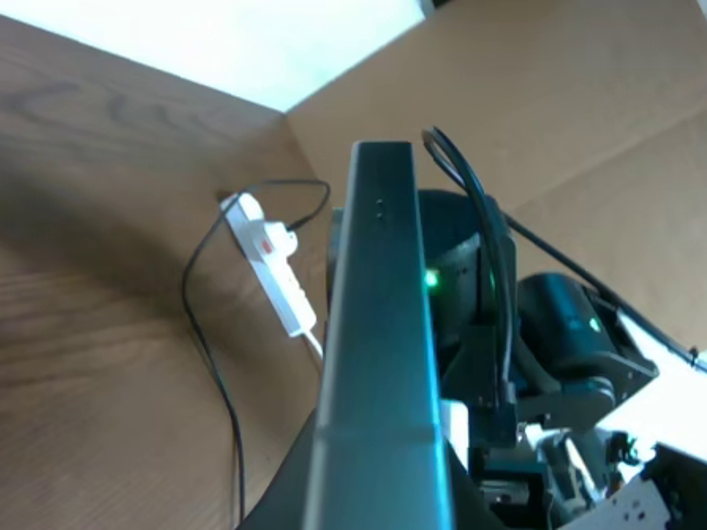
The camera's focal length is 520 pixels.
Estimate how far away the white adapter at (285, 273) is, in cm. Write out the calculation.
True size ~ 20.3 cm
Opposite edges: (242, 193), (313, 324)
Size in the image = sqrt((313 - 242)**2 + (324 - 193)**2) = 149 px
Distance = focal length * true size / size in the image = 520 * 20.3 / 149 = 70.8 cm
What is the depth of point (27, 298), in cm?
37.5
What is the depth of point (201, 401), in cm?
48.6
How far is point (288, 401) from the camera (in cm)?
61.8
